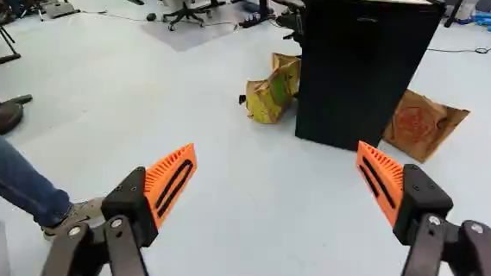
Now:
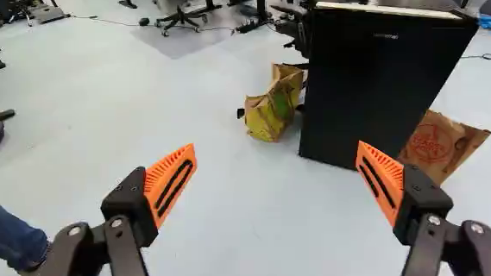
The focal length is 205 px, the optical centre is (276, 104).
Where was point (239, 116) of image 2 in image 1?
[241, 102]
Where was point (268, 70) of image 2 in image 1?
[268, 60]
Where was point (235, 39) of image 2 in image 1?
[238, 33]
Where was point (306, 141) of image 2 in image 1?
[302, 124]
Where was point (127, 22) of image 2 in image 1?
[134, 18]
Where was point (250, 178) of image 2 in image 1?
[250, 155]
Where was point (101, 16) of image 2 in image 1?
[109, 12]
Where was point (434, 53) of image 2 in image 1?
[409, 35]
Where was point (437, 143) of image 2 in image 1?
[421, 124]
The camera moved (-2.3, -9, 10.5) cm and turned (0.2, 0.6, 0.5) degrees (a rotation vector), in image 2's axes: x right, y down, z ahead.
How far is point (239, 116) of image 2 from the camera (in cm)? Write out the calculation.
In image 1: (241, 102)
Lens distortion: small
Without the rotation = (241, 102) rotated by (-0.2, -0.6, -0.5) degrees = (239, 103)
Shift in y = 103 - 116 = -13 px
Pixels from centre = 103 - 104 = -1 px
Depth = (focal length * move down - pixels from centre * move ahead) / shift = (205 * (-9) - (-1) * 10.5) / (-13) = (-1845 - (-10.5)) / (-13) = -1834.5 / (-13) = 141.1 cm
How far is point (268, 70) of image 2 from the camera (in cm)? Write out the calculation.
In image 1: (268, 60)
Lens distortion: small
Without the rotation = (268, 60) rotated by (-0.2, -0.6, -0.5) degrees = (265, 61)
Shift in y = 61 - 70 = -9 px, too small to triangulate
Estimated depth: about 184.0 cm
